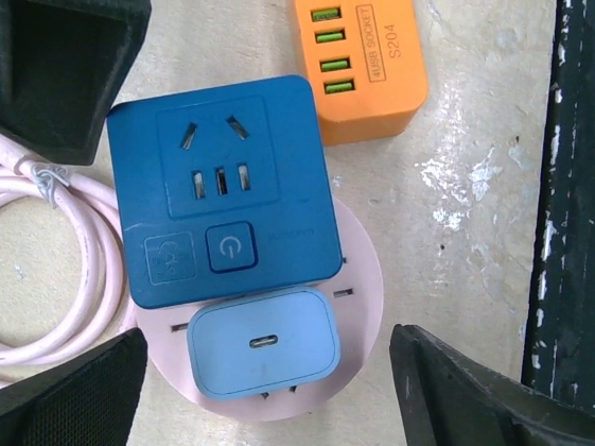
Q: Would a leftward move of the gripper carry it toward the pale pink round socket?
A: no
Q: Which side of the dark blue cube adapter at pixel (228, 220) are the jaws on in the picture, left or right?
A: right
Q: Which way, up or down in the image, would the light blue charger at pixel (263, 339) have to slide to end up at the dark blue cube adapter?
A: up
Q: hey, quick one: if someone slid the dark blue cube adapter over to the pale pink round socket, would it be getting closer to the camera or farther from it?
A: farther
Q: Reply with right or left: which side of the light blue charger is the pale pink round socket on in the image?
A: right
